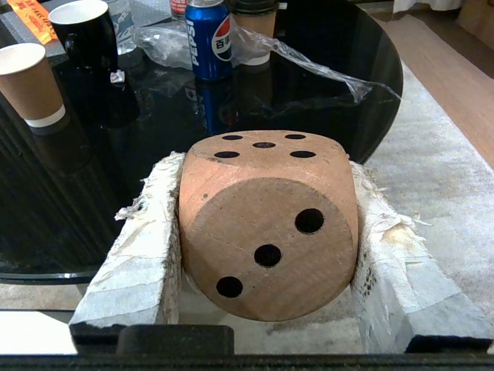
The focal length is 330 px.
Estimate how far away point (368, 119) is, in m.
0.464
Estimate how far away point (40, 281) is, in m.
0.330
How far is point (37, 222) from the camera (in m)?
0.373
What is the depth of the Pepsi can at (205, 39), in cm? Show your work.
Physical size ≈ 6.2 cm
Edge pixels: (188, 40), (229, 39)
Apparent size = √((229 - 188)² + (40 - 39)²) = 41 px
Depth = focal length × physical size / apparent size = 330 × 6.2 / 41 = 49.9 cm
